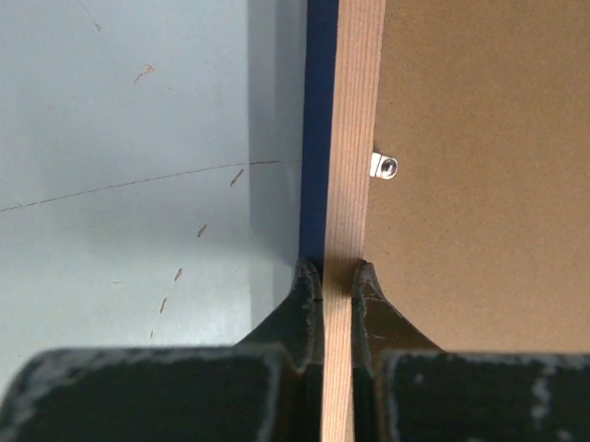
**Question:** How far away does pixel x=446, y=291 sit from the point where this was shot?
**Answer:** 7.3 inches.

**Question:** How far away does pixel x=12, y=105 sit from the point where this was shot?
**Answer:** 4.2 inches.

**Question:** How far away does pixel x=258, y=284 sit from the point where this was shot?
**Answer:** 6.0 inches.

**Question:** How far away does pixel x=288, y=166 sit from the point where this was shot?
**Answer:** 5.5 inches.

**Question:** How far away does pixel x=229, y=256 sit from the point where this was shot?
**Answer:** 5.7 inches.

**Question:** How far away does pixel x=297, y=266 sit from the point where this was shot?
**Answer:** 5.7 inches.

